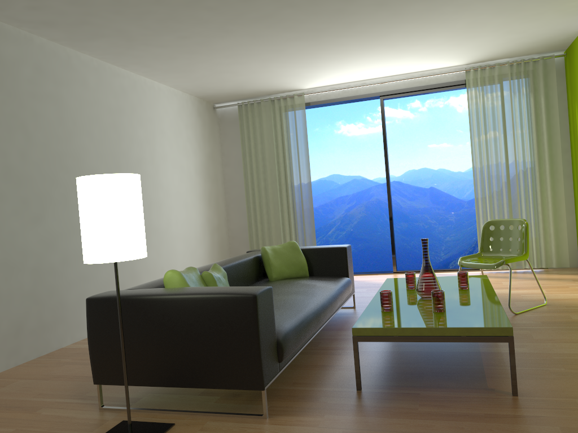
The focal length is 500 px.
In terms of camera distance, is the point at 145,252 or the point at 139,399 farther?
the point at 139,399

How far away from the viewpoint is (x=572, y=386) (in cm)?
255

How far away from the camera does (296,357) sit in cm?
341

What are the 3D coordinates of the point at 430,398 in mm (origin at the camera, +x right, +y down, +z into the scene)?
(720, 927, 2550)

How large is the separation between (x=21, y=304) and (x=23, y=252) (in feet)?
1.30

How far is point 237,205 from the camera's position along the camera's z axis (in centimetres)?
748

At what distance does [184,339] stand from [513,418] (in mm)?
1598

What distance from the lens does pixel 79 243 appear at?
14.8ft

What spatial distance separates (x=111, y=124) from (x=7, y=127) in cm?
130

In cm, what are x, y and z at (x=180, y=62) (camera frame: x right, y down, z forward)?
(-113, -162, 525)

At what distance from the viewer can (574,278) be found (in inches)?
214

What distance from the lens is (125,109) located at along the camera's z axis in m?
5.31

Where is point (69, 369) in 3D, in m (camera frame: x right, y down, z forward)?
(-1.57, 1.09, 3.58)

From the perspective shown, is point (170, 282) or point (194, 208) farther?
point (194, 208)

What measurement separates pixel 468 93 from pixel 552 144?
3.87 feet

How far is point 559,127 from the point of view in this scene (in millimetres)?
6001

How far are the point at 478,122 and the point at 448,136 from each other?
20.8ft

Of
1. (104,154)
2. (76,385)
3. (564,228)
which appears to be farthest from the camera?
(564,228)

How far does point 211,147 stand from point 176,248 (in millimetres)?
1803

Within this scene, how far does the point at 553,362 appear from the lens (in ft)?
9.60

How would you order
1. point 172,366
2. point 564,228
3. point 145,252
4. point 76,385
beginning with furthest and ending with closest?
point 564,228 → point 76,385 → point 172,366 → point 145,252

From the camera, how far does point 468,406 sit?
241 centimetres
